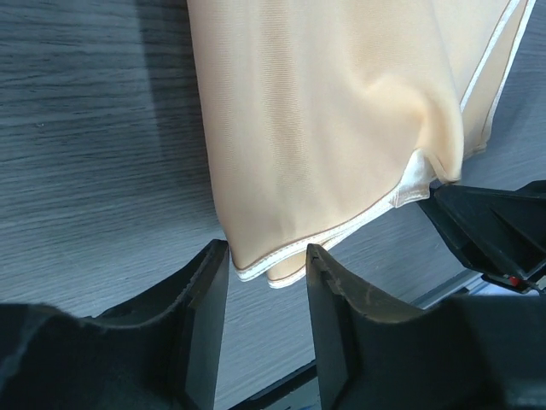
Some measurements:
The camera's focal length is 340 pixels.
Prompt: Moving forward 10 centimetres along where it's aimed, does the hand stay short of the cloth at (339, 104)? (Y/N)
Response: N

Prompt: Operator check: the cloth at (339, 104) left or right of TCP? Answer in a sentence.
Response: To bring the tool in line with the cloth at (339, 104), nudge it right.

